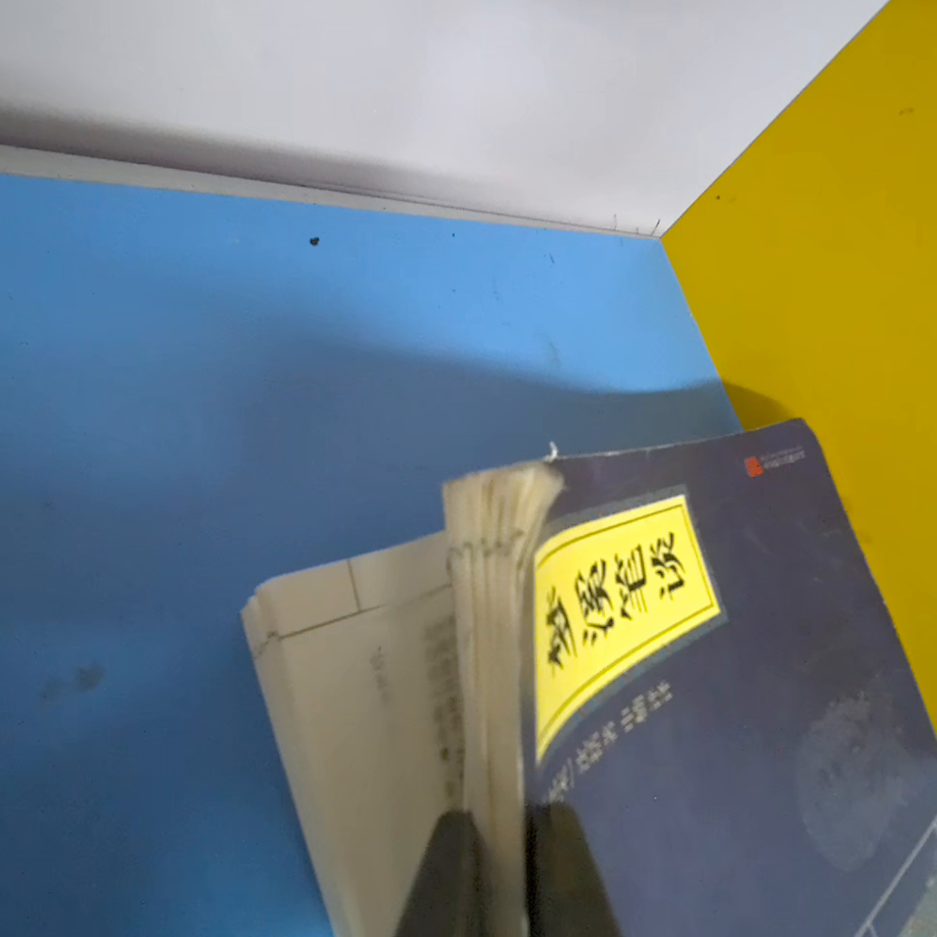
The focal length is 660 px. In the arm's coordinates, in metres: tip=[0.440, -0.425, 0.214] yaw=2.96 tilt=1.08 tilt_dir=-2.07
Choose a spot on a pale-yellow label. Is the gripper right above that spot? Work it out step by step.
Pale-yellow label: pixel (619, 574)
Going straight down, the gripper lands at: (489, 849)
Gap right in the image ≈ 0.032 m
Gap up in the image ≈ 0.048 m
Image right, in the arm's axes = (cos(yaw), sin(yaw)) = (cos(2.96), sin(2.96)) = (-0.984, 0.181)
Image up, in the arm's axes = (-sin(yaw), cos(yaw)) = (-0.181, -0.984)
Move = gap right × image right + gap up × image up = 0.032 × (-0.984, 0.181) + 0.048 × (-0.181, -0.984) = (-0.040, -0.041) m
Target = tip + move = (0.440, -0.425) + (-0.040, -0.041) = (0.400, -0.466) m
Length of the move = √((-0.040)² + (-0.041)²) = 0.057 m
Lined up (within 0.02 m)? 0.057 ≥ 0.02, so no
